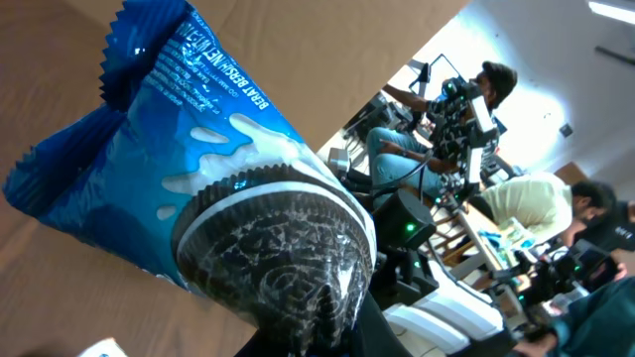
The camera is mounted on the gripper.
### Distance of point (269, 59) relative to point (310, 74), in cm? Digits only.
10.4

### At what distance from the camera does point (614, 28) appear, in cm? Digits only.
358.1

### In this image, which is closer: point (142, 299) or point (269, 59)?
point (142, 299)

### Point (142, 299) from point (392, 211), distance, in cm? Digits only.
32.5

